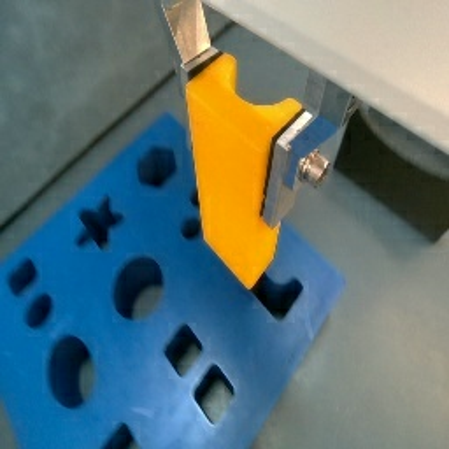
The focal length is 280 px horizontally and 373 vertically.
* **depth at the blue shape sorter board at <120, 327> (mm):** 212
